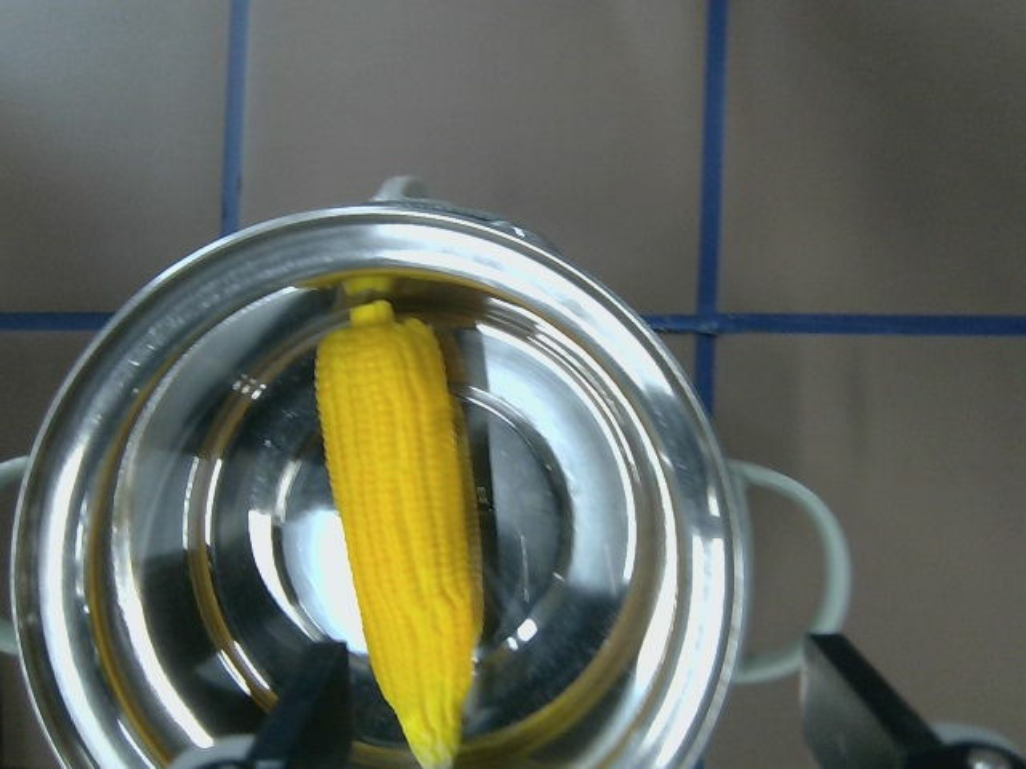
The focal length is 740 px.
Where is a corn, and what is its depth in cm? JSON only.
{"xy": [393, 447], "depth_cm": 27.4}
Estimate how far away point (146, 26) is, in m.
0.390
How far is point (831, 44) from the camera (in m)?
0.367
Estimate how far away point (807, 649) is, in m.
0.144
